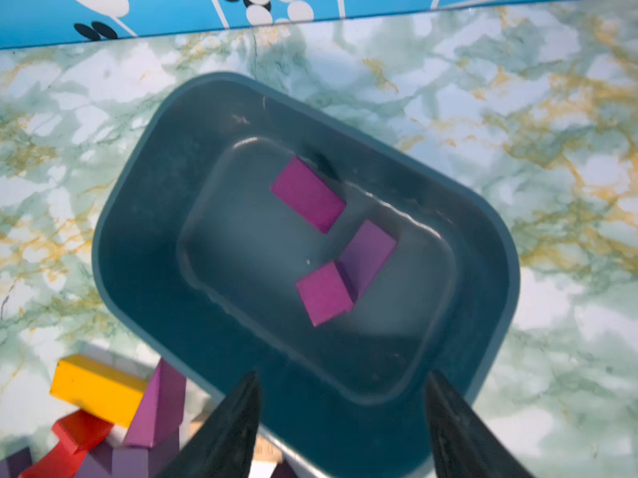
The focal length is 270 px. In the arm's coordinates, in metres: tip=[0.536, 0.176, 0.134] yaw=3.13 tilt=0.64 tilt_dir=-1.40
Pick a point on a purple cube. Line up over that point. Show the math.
Purple cube: at (369, 249)
Going straight down, the gripper lands at: (355, 329)
Error right in the image ≈ 0.011 m
Error up in the image ≈ 0.056 m
Image right, in the arm's axes = (cos(yaw), sin(yaw)) = (cos(3.13), sin(3.13)) = (-1.000, 0.012)
Image up, in the arm's axes = (-sin(yaw), cos(yaw)) = (-0.012, -1.000)
Move = error right × image right + error up × image up = 0.011 × (-1.000, 0.012) + 0.056 × (-0.012, -1.000) = (-0.012, -0.056) m
Goal = tip + move = (0.536, 0.176) + (-0.012, -0.056) = (0.524, 0.120) m
Distance to move = √((-0.012)² + (-0.056)²) = 0.057 m
Lined up already (within 0.02 m)? 0.057 ≥ 0.02, so no
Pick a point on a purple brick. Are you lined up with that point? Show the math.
Purple brick: at (297, 186)
Going straight down, the gripper lands at: (355, 329)
Error right in the image ≈ -0.040 m
Error up in the image ≈ 0.098 m
Image right, in the arm's axes = (cos(yaw), sin(yaw)) = (cos(3.13), sin(3.13)) = (-1.000, 0.012)
Image up, in the arm's axes = (-sin(yaw), cos(yaw)) = (-0.012, -1.000)
Move = error right × image right + error up × image up = -0.040 × (-1.000, 0.012) + 0.098 × (-0.012, -1.000) = (0.039, -0.098) m
Goal = tip + move = (0.536, 0.176) + (0.039, -0.098) = (0.575, 0.078) m
Distance to move = √(0.039² + (-0.098)²) = 0.105 m
Lined up (within 0.02 m)? 0.105 ≥ 0.02, so no
